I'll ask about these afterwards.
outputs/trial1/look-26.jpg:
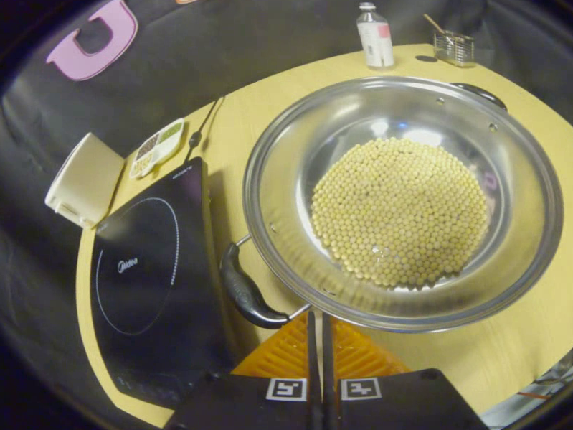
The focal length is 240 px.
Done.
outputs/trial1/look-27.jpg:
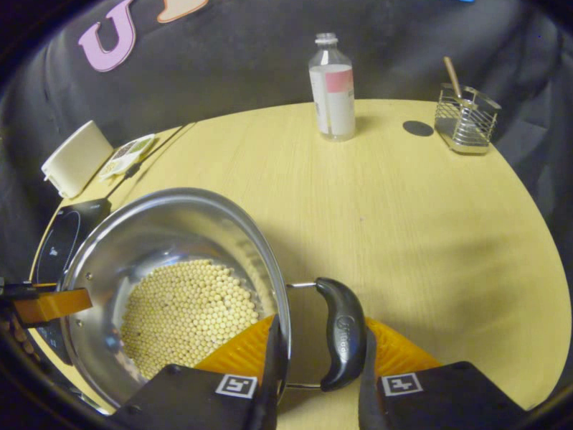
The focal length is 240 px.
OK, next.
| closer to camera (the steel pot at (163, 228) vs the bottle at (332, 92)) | The steel pot. |
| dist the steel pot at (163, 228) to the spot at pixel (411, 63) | 53 centimeters. |
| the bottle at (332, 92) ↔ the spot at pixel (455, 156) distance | 21 centimeters. |
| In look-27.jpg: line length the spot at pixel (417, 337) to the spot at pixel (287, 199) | 22 centimeters. |
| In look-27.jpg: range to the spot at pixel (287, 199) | 28 centimeters. |
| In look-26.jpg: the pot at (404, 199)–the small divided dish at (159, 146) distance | 50 centimeters. |
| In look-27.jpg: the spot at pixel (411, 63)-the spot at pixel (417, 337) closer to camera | The spot at pixel (417, 337). |
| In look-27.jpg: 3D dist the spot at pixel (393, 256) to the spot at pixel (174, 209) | 22 centimeters. |
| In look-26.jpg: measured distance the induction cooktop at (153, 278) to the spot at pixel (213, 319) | 9 centimeters. |
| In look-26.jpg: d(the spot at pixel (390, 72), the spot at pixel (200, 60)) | 42 centimeters. |
